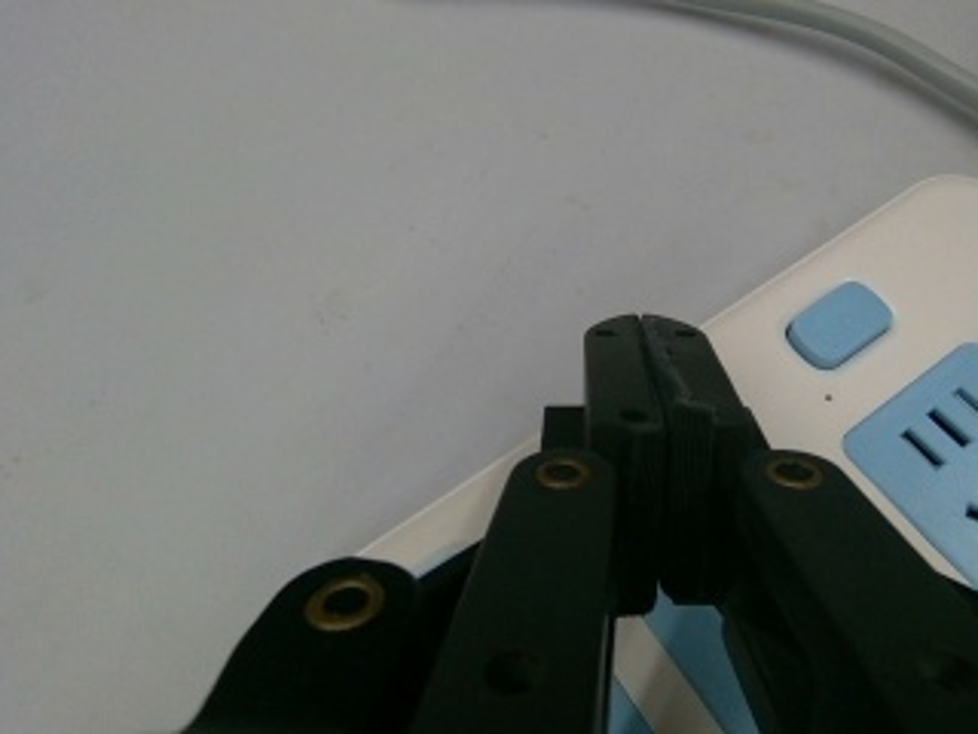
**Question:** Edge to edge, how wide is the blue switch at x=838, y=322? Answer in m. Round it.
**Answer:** 0.01

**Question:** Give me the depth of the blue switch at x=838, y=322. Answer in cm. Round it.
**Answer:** 11

